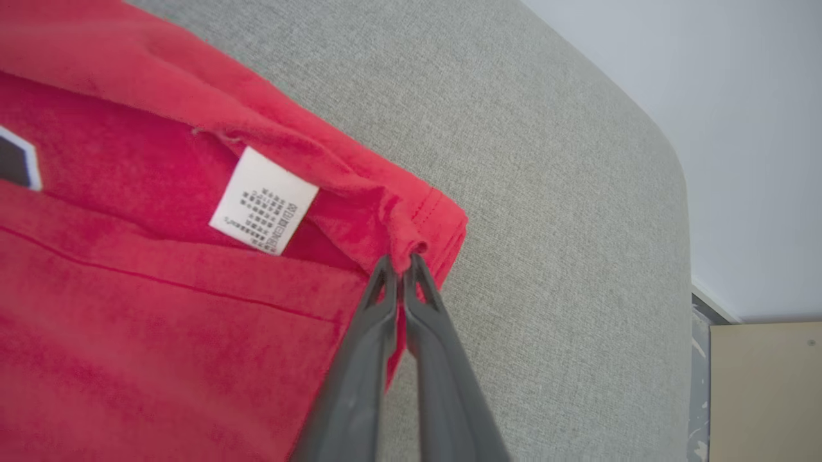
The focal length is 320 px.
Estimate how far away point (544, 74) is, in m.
0.245
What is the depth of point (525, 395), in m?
0.161
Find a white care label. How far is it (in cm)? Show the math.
Position in the image: (263, 202)
Opposite edges: (228, 185), (299, 223)
Size in pixels = sqrt((299 - 228)^2 + (223 - 185)^2) = 81 px
Physical size: about 2.8 cm
Distance from the camera = focal length * physical size / size in pixels = 320 * 2.8 / 81 = 11.1 cm
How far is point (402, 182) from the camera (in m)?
0.143
